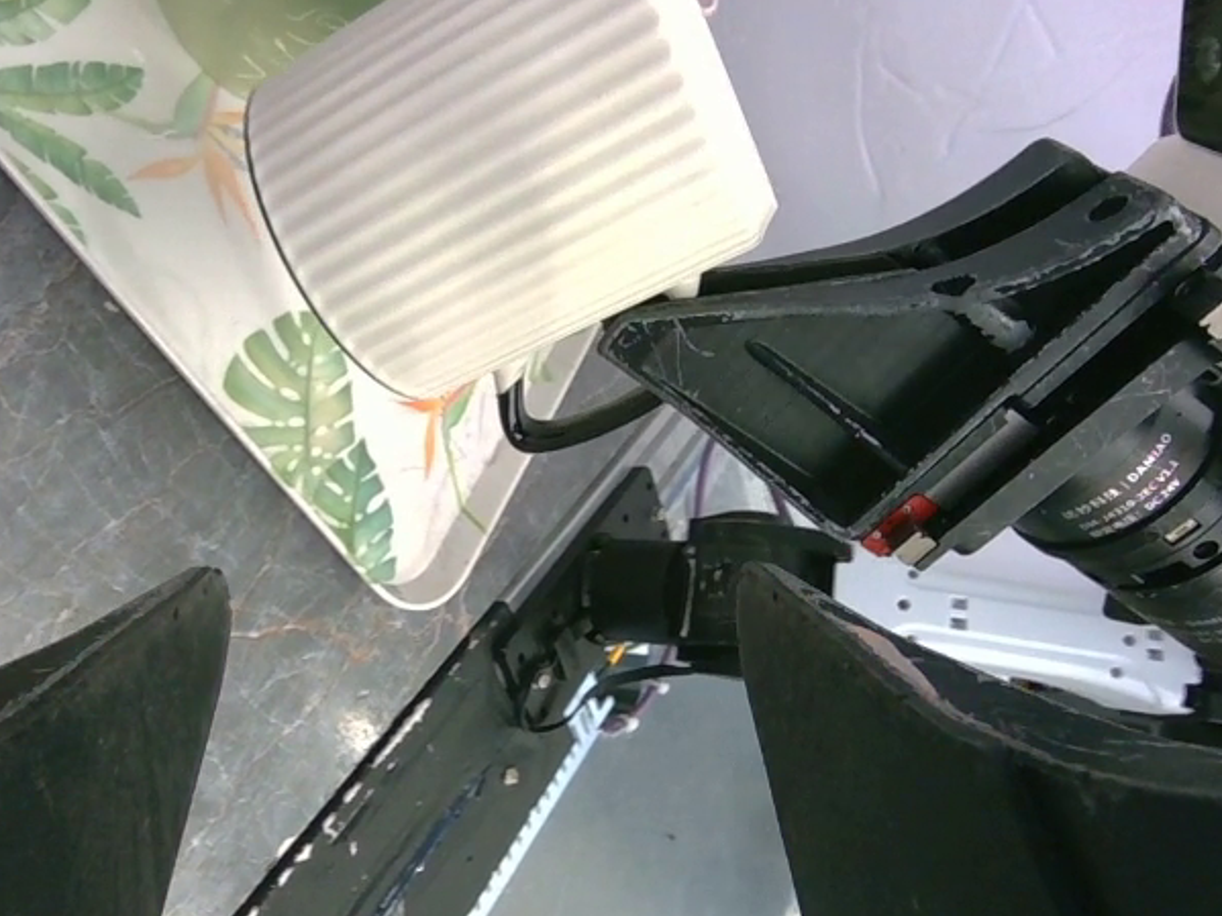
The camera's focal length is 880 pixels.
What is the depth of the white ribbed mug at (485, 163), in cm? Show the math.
Physical span ≈ 9.5 cm
Opposite edges: (284, 260), (717, 54)
Span in the image = sqrt((717 - 284)^2 + (260 - 54)^2) = 480 px
Distance from the camera = focal length * physical span / span in the image = 880 * 9.5 / 480 = 17.4 cm
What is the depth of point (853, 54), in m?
0.60
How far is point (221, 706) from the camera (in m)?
0.34
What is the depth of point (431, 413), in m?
0.44
